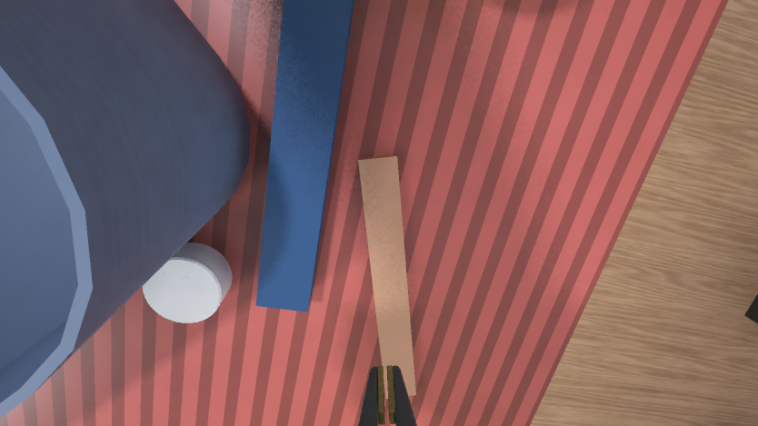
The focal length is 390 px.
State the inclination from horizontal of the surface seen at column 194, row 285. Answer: 0°
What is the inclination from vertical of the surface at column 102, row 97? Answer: 0°
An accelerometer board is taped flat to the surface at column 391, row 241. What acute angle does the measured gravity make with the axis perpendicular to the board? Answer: 0°
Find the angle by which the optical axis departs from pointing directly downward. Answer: 20°
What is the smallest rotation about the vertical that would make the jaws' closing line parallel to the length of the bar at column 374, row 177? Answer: 87°
